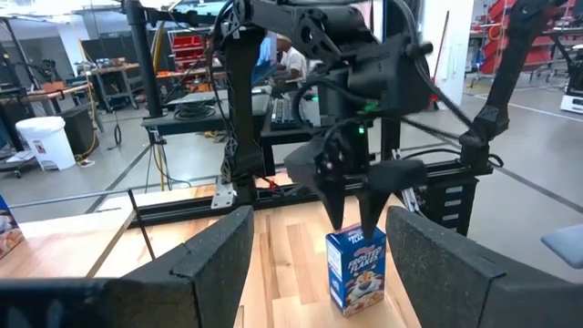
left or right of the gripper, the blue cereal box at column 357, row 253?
right

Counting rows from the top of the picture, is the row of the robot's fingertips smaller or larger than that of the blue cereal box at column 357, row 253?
Smaller

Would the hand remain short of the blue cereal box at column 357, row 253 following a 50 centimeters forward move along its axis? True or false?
False

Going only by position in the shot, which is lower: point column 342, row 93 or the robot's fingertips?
The robot's fingertips

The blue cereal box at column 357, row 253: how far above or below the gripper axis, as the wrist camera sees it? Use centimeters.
18.2 down

